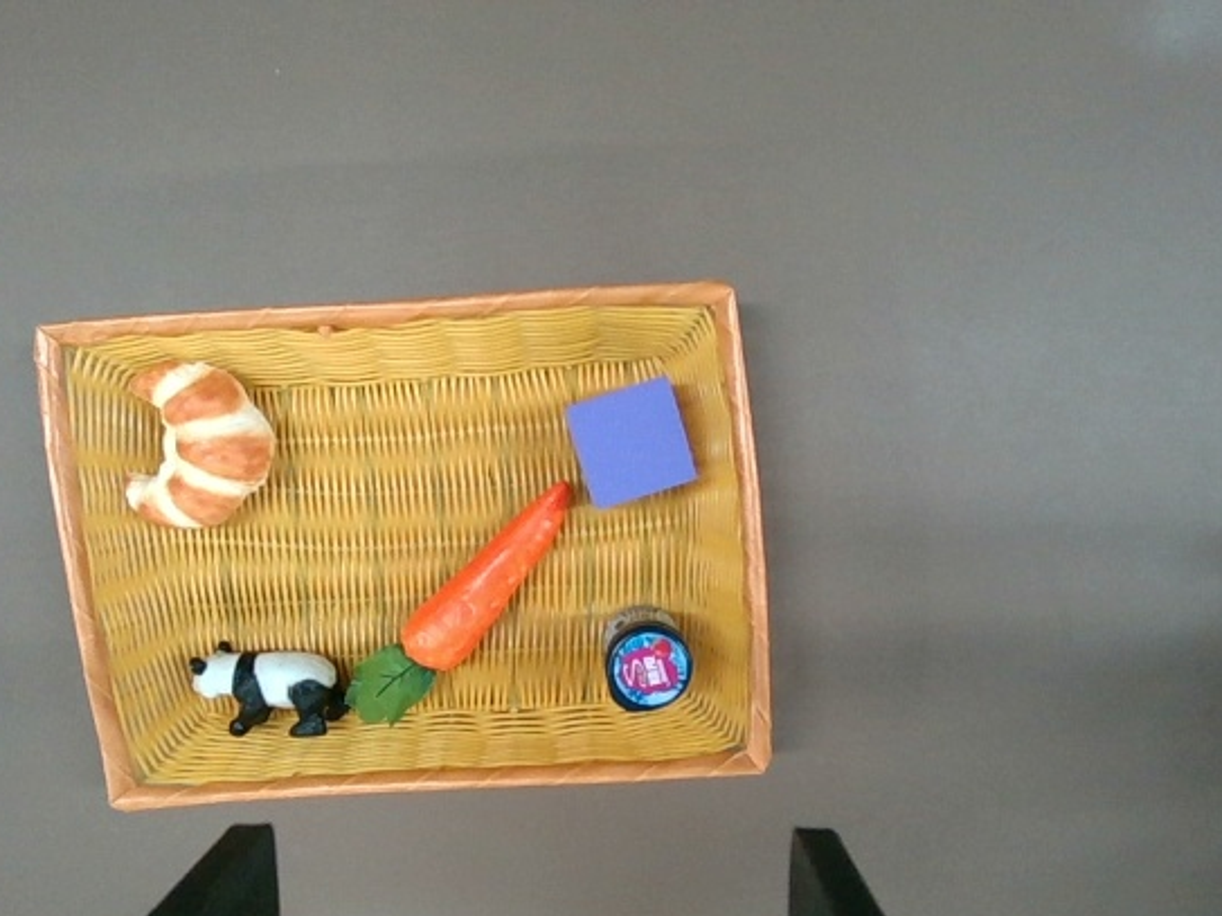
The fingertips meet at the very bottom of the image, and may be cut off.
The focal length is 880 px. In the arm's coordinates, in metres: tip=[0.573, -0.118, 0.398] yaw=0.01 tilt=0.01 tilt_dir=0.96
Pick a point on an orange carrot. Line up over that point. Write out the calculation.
Orange carrot: pixel (453, 620)
Where the gripper would land: (569, 598)
Offset right in the image ≈ -0.069 m
Offset up in the image ≈ -0.007 m
Image right, in the arm's axes = (cos(yaw), sin(yaw)) = (cos(0.01), sin(0.01)) = (1.000, 0.010)
Image up, in the arm's axes = (-sin(yaw), cos(yaw)) = (-0.010, 1.000)
Move = offset right · image right + offset up · image up = -0.069 · (1.000, 0.010) + (-0.007) · (-0.010, 1.000) = (-0.069, -0.008) m
Goal = tip + move = (0.573, -0.118) + (-0.069, -0.008) = (0.504, -0.126) m
Distance to move = √((-0.069)² + (-0.008)²) = 0.069 m
Lined up already (within 0.02 m)? 0.069 ≥ 0.02, so no
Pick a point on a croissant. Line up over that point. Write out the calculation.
Croissant: pixel (217, 433)
Where the gripper would land: (569, 598)
Offset right in the image ≈ -0.201 m
Offset up in the image ≈ 0.106 m
Image right, in the arm's axes = (cos(yaw), sin(yaw)) = (cos(0.01), sin(0.01)) = (1.000, 0.010)
Image up, in the arm's axes = (-sin(yaw), cos(yaw)) = (-0.010, 1.000)
Move = offset right · image right + offset up · image up = -0.201 · (1.000, 0.010) + 0.106 · (-0.010, 1.000) = (-0.202, 0.104) m
Goal = tip + move = (0.573, -0.118) + (-0.202, 0.104) = (0.371, -0.014) m
Distance to move = √((-0.202)² + 0.104²) = 0.227 m
Lined up already (within 0.02 m)? 0.227 ≥ 0.02, so no
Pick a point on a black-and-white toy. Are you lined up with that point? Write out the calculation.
Black-and-white toy: pixel (268, 680)
Where the gripper would land: (569, 598)
Offset right in the image ≈ -0.185 m
Offset up in the image ≈ -0.044 m
Image right, in the arm's axes = (cos(yaw), sin(yaw)) = (cos(0.01), sin(0.01)) = (1.000, 0.010)
Image up, in the arm's axes = (-sin(yaw), cos(yaw)) = (-0.010, 1.000)
Move = offset right · image right + offset up · image up = -0.185 · (1.000, 0.010) + (-0.044) · (-0.010, 1.000) = (-0.185, -0.046) m
Goal = tip + move = (0.573, -0.118) + (-0.185, -0.046) = (0.388, -0.164) m
Distance to move = √((-0.185)² + (-0.046)²) = 0.191 m
Lined up (within 0.02 m)? 0.191 ≥ 0.02, so no
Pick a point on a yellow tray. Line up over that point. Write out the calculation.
Yellow tray: pixel (417, 410)
Where the gripper would land: (569, 598)
Offset right in the image ≈ -0.094 m
Offset up in the image ≈ 0.121 m
Image right, in the arm's axes = (cos(yaw), sin(yaw)) = (cos(0.01), sin(0.01)) = (1.000, 0.010)
Image up, in the arm's axes = (-sin(yaw), cos(yaw)) = (-0.010, 1.000)
Move = offset right · image right + offset up · image up = -0.094 · (1.000, 0.010) + 0.121 · (-0.010, 1.000) = (-0.095, 0.120) m
Goal = tip + move = (0.573, -0.118) + (-0.095, 0.120) = (0.478, 0.002) m
Distance to move = √((-0.095)² + 0.120²) = 0.153 m
Lined up already (within 0.02 m)? 0.153 ≥ 0.02, so no
